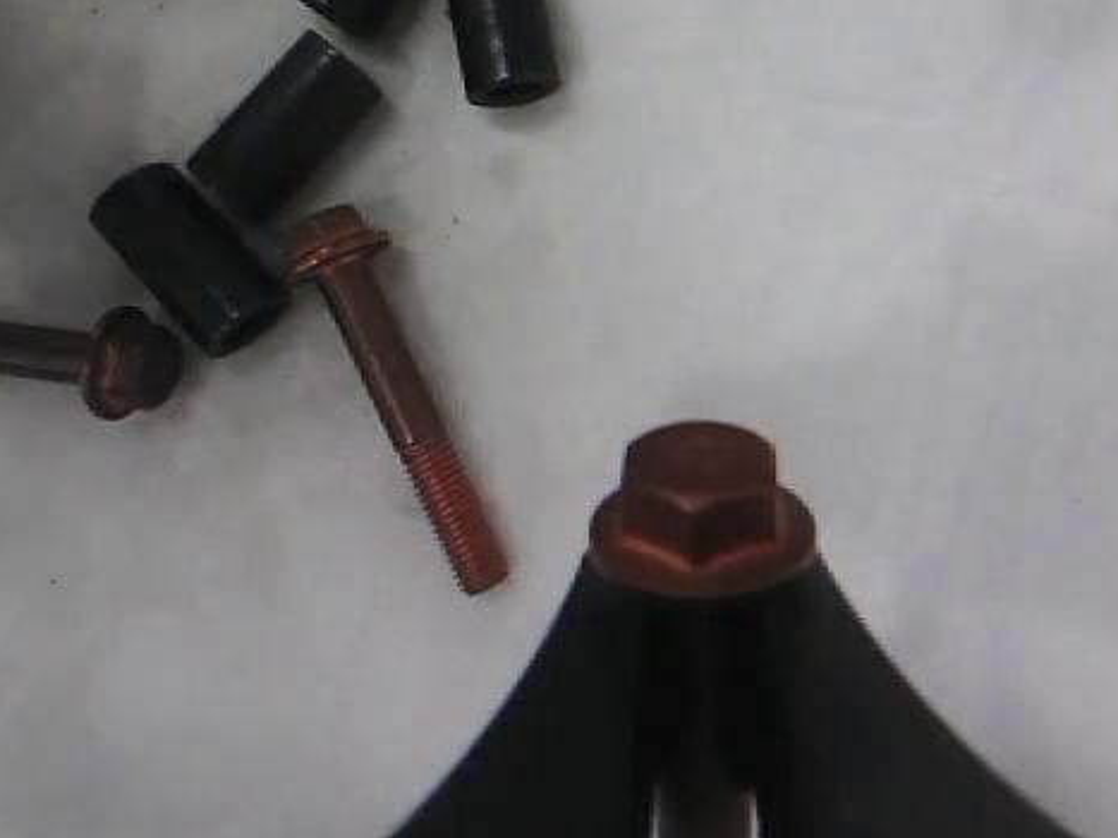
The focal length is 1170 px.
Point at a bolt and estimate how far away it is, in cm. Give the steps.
Position in the image: (336, 245)
Edge pixels: (314, 213), (501, 547)
Span in the image = sqrt((501 - 314)^2 + (547 - 213)^2) = 383 px
Physical span: about 7.0 cm
Distance = focal length * physical span / span in the image = 1170 * 7.0 / 383 = 21.4 cm
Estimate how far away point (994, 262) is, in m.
0.22
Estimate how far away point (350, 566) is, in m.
0.22
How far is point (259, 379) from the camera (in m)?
0.22
